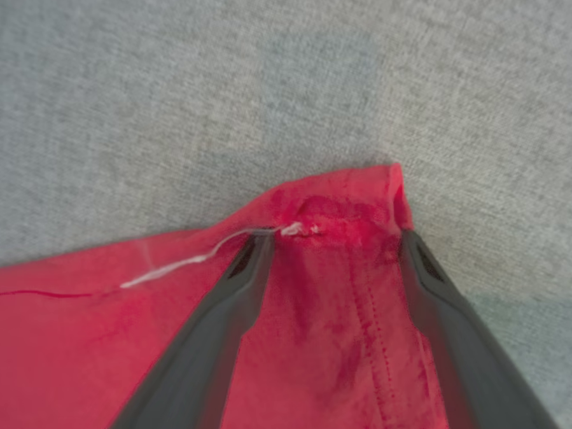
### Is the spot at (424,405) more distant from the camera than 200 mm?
No

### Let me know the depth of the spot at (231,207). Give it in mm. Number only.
100

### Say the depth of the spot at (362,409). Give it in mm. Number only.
116

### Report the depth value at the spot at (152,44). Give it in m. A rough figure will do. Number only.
0.09

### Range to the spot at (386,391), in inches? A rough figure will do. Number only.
4

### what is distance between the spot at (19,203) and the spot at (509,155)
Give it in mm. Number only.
155

